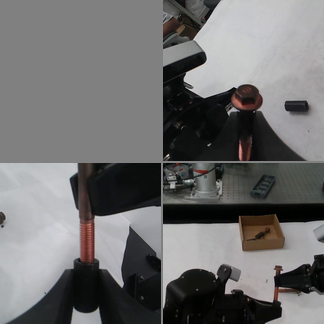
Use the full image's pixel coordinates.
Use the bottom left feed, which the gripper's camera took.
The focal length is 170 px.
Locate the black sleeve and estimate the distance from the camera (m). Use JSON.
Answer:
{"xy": [86, 276], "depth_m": 0.103}

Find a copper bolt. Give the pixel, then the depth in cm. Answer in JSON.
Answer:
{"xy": [87, 241], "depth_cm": 10.4}

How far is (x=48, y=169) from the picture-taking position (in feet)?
1.571

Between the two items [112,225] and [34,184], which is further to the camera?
[112,225]

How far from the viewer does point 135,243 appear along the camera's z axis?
58.1 centimetres

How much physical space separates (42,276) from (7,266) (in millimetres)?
51

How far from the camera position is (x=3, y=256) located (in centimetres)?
23.1

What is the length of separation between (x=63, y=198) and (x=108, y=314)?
38.9cm

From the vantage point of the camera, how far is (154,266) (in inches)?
22.14

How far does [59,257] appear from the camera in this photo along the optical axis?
0.299m

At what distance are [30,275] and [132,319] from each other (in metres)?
0.201

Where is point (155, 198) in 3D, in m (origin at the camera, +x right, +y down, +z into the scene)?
(0.043, -0.026, 0.095)

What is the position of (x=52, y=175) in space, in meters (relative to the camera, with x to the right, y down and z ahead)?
(-0.081, -0.199, 0.477)

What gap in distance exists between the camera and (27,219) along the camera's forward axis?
0.995 ft

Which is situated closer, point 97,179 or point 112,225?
point 97,179

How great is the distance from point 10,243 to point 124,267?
28.9 cm

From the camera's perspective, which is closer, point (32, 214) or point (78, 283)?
point (78, 283)

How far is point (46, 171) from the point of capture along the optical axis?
1.531 feet

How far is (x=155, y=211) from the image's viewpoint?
24.05 inches
